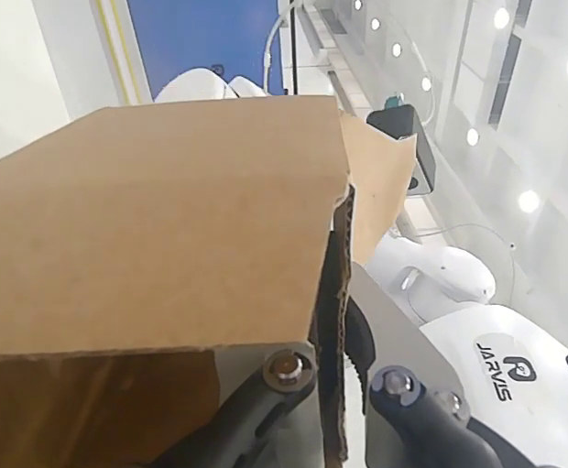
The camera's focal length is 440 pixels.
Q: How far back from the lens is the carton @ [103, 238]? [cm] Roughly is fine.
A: In camera coordinates, the carton @ [103, 238] has a depth of 9 cm.
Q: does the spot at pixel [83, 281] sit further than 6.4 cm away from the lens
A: yes
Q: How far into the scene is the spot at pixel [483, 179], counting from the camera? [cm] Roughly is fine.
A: Measured from the camera, the spot at pixel [483, 179] is 608 cm away.
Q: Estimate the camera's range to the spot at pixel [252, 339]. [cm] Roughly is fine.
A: The estimated depth of the spot at pixel [252, 339] from the camera is 7 cm.
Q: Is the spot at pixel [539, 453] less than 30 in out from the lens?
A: yes
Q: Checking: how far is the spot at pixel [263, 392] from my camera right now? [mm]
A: The distance from the camera to the spot at pixel [263, 392] is 87 mm.
